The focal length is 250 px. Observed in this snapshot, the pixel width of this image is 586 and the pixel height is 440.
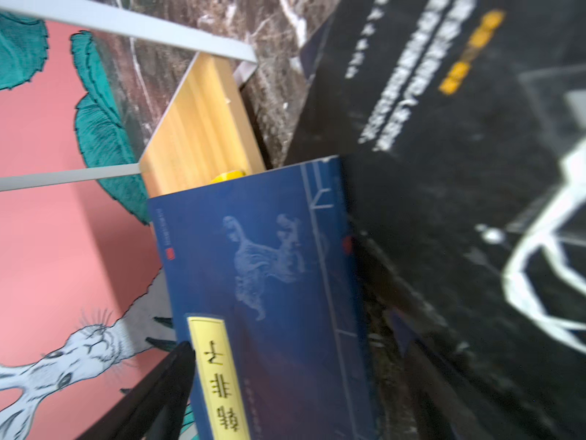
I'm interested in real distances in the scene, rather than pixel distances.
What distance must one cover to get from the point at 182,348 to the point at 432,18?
123mm

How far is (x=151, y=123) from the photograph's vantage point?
33.1 cm

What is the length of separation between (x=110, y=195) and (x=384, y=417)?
45.8 cm

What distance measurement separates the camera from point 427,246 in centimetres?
7.8

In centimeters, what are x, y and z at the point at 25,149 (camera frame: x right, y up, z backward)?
(-37.6, 9.3, -35.2)

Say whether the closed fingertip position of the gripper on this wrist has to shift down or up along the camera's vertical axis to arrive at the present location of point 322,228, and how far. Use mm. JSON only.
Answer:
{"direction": "up", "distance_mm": 45}

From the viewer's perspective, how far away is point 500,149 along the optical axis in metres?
0.060

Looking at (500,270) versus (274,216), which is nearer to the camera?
(500,270)

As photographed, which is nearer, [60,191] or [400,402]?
[400,402]

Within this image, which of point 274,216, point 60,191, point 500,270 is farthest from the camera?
point 60,191

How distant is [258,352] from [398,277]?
90mm

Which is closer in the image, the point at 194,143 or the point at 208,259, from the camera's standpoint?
the point at 208,259

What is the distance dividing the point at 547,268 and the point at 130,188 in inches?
19.59

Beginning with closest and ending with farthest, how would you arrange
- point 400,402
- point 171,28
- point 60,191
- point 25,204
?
point 171,28, point 400,402, point 25,204, point 60,191

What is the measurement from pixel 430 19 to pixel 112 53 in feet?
1.532

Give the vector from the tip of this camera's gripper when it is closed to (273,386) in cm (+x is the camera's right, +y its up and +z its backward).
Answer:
(-1.3, -3.7, -4.1)

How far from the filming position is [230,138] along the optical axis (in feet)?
0.505

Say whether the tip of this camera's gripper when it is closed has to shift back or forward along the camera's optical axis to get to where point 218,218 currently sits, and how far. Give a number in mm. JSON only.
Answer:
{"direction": "forward", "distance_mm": 32}

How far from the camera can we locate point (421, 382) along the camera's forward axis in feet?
0.275

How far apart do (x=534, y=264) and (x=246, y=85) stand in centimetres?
19.0

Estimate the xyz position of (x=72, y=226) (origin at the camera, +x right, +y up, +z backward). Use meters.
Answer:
(-0.324, -0.008, -0.370)

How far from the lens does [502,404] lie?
74 mm

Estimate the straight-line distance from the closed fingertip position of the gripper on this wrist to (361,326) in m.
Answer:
0.026

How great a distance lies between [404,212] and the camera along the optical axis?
0.261 feet

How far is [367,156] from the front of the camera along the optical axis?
0.272ft

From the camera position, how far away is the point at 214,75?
0.149 m

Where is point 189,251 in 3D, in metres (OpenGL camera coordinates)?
(-0.062, -0.017, -0.151)
